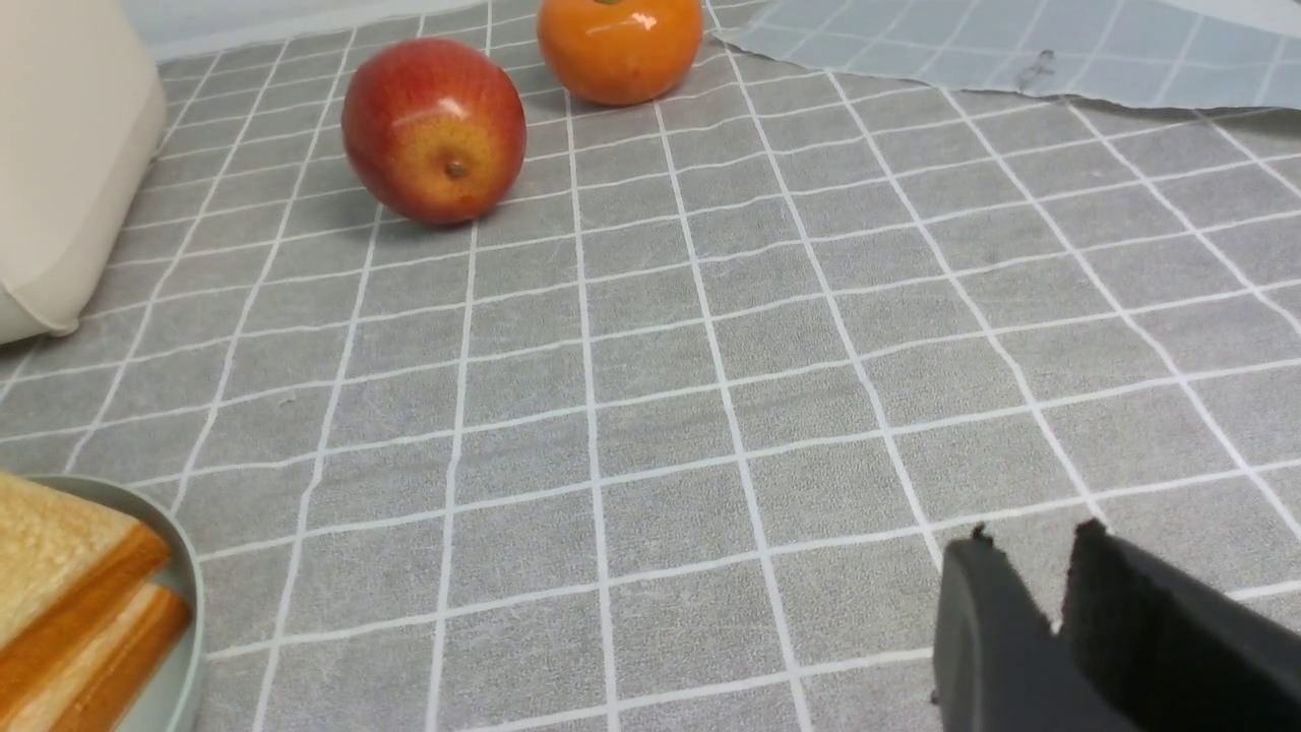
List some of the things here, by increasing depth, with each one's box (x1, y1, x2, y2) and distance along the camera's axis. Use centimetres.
toasted bread: [6, 585, 191, 732], 24.5 cm
toasted bread: [0, 474, 170, 730], 25.7 cm
red apple: [342, 38, 526, 226], 38.4 cm
white plastic container: [0, 0, 166, 344], 41.6 cm
light blue cloth: [719, 0, 1301, 109], 45.6 cm
orange persimmon: [537, 0, 704, 107], 46.8 cm

